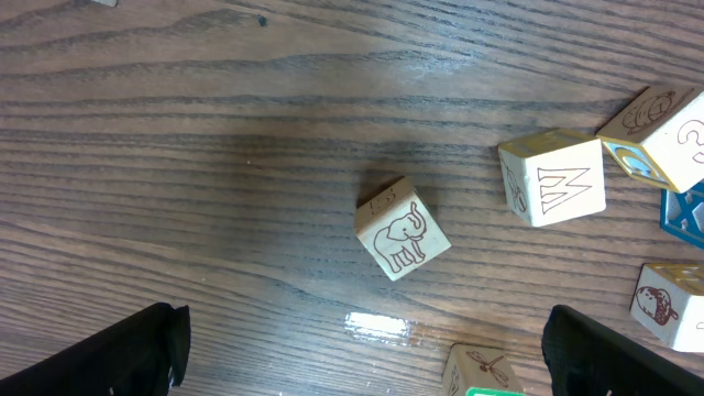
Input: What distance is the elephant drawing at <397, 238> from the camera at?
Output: It's about 15.0cm away.
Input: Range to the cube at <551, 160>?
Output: The cube at <551, 160> sits about 14.0cm away.
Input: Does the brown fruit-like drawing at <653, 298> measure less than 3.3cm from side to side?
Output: Yes.
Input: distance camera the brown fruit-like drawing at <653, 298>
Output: 17.7cm or so.
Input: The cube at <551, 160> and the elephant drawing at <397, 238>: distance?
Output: My estimate is 6.8cm.
